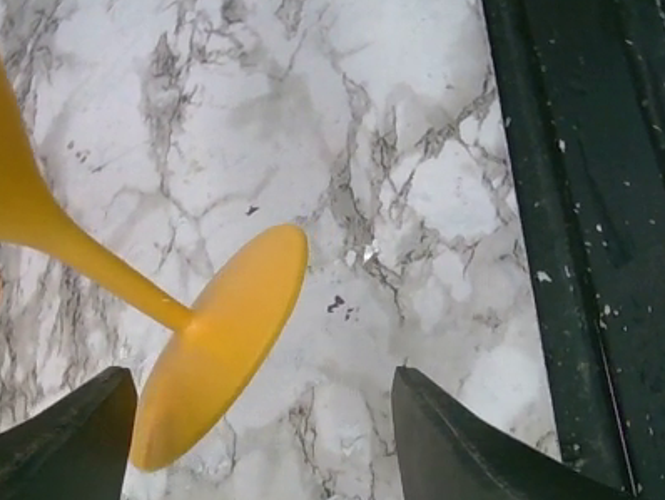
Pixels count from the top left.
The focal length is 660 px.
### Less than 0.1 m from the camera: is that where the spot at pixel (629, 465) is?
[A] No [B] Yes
[A]

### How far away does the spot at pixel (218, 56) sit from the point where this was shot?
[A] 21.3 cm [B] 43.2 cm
[B]

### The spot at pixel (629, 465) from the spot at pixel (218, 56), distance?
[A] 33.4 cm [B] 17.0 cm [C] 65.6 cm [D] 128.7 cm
[A]

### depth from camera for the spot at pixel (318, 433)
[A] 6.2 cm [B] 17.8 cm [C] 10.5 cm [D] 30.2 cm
[D]

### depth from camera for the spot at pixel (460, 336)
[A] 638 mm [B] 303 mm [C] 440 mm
[B]

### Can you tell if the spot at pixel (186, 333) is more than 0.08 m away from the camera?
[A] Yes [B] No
[A]

